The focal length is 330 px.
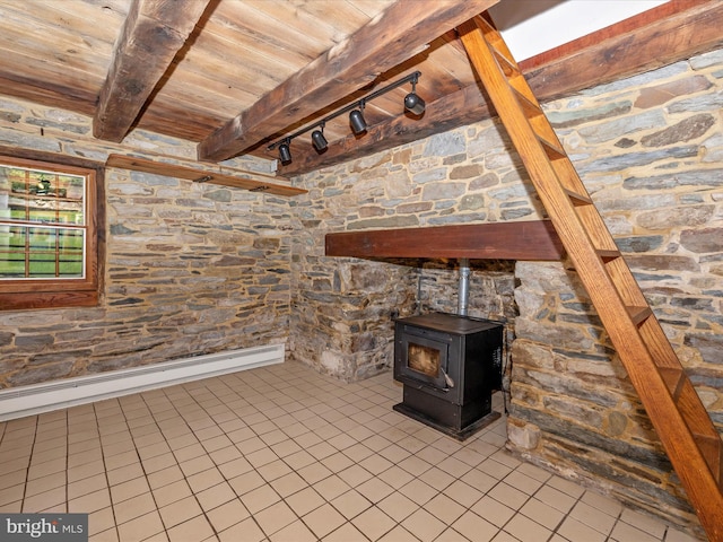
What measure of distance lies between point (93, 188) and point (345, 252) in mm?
2524

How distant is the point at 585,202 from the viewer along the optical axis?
1.65 m

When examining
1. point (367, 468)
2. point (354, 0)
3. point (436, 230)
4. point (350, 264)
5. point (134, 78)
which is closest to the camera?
point (354, 0)

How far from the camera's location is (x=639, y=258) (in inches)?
75.7

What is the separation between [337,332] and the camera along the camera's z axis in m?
3.97

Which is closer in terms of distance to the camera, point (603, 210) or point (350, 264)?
point (603, 210)

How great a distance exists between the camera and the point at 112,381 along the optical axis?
3.27 meters

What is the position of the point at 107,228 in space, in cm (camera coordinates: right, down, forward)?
(-249, -42, 326)

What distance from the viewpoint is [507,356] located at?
3660 mm

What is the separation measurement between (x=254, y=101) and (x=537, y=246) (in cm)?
235

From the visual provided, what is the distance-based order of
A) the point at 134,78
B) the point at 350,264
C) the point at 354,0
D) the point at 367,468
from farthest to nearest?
the point at 350,264 > the point at 367,468 > the point at 134,78 > the point at 354,0

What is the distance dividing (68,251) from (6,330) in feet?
2.64

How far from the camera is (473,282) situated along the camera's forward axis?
4.07 metres

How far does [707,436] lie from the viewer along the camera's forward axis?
1.47 meters

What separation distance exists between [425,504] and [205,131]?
142 inches

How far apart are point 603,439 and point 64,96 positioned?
463 cm

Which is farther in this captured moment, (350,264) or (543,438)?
(350,264)

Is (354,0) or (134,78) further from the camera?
(134,78)

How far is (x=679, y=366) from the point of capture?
160 cm

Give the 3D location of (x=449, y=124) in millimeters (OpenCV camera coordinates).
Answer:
(679, -1134, 2574)

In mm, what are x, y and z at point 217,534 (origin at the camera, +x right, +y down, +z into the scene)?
(-764, 1400, 1762)

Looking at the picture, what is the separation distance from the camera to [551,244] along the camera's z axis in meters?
2.16

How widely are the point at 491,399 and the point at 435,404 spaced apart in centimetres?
83
